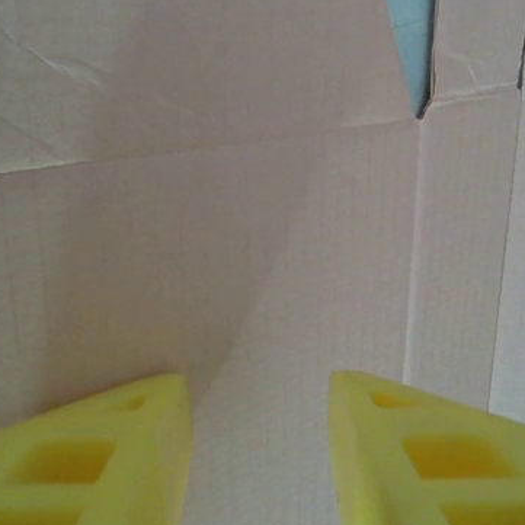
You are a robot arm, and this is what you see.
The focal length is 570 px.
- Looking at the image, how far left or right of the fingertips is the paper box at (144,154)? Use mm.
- 16 mm to the left
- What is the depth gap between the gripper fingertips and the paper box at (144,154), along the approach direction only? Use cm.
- ~0.9 cm
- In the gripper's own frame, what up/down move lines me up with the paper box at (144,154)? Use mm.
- 40 mm up
